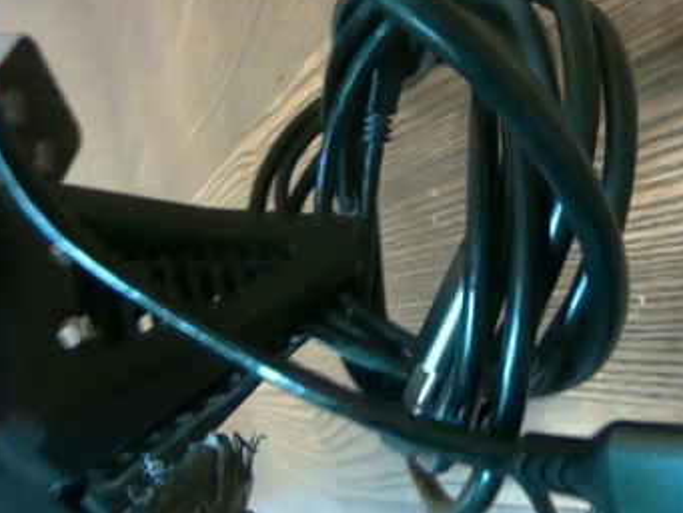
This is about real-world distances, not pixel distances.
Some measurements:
### Find the distance between the point at (109, 403) and the point at (465, 313).
6.6 cm

### farther from camera: the point at (181, 125) or the point at (109, 403)?
the point at (181, 125)

### What's the depth of the point at (673, 71) in this frame?
14.3 cm

### I wonder if the point at (465, 313) is further away from the camera than the point at (169, 55). Write 1 for yes and 0 for no.
0

### From the camera's point of view, is the point at (681, 167) more than 30 cm away? Write 1 for yes and 0 for no.
0

